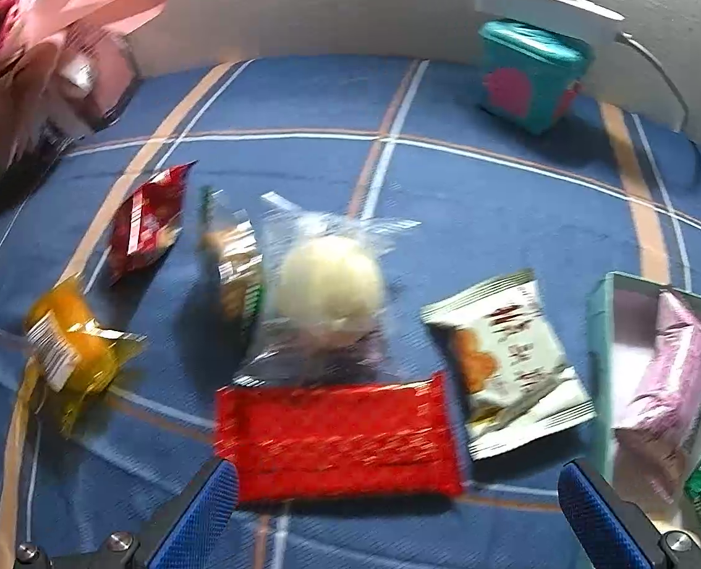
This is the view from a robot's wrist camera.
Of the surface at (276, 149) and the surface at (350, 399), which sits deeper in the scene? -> The surface at (276, 149)
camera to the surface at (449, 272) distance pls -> 21.4 cm
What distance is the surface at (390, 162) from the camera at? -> 26.4 cm
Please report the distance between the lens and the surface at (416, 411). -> 16.7 cm
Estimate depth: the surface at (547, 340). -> 17.0 cm
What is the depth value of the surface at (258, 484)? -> 16.0 cm
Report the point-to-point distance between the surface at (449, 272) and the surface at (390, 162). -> 10.0 cm
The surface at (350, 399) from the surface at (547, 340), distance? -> 10.2 cm
